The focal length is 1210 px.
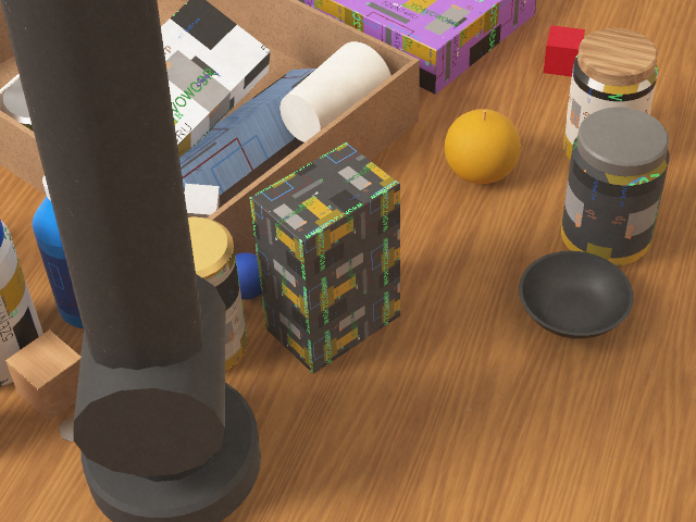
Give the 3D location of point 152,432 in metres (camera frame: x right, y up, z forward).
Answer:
(-0.128, -0.113, 0.798)

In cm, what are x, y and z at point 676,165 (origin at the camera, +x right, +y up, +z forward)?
(30.9, 8.9, 113.1)

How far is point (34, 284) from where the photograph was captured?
41.45 inches

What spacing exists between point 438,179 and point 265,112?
172 mm

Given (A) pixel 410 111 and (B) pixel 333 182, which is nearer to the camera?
(B) pixel 333 182

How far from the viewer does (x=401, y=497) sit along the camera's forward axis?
894mm

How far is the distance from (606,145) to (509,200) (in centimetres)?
15.1

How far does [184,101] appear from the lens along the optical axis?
3.519ft

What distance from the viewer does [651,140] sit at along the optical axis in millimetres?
975

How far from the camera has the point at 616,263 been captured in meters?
1.036

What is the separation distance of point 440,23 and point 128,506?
1.941 ft

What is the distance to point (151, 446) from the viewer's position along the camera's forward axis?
80.9 cm

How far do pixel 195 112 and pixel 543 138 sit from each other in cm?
33.6

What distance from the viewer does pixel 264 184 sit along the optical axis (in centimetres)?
102.9

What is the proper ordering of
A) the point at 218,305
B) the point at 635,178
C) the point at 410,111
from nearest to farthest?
the point at 218,305 < the point at 635,178 < the point at 410,111

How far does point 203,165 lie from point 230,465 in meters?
0.312

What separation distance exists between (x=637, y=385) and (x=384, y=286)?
0.216 meters

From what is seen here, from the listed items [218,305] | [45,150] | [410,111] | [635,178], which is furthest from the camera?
[410,111]

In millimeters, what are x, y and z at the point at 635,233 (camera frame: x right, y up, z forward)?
(241, 23, 1013)

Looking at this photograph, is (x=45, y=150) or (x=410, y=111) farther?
(x=410, y=111)

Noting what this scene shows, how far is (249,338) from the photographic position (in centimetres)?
100.3

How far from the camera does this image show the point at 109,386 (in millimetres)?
771
